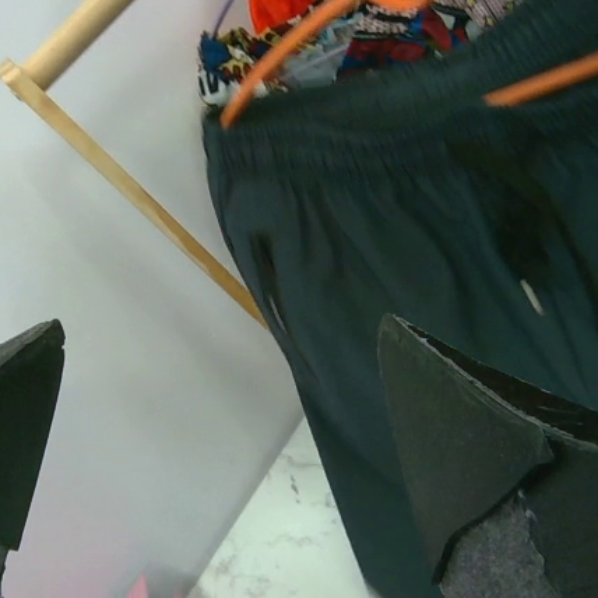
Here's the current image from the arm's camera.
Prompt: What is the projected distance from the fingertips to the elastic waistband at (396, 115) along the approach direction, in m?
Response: Close to 0.178 m.

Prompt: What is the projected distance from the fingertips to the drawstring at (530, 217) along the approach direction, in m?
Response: Close to 0.132 m.

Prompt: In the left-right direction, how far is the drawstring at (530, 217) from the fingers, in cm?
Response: That's 17.1 cm to the right.

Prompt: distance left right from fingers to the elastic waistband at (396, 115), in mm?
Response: Probably 97 mm to the right.

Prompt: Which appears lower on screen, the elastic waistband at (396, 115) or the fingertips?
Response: In the image, the fingertips appear lower than the elastic waistband at (396, 115).

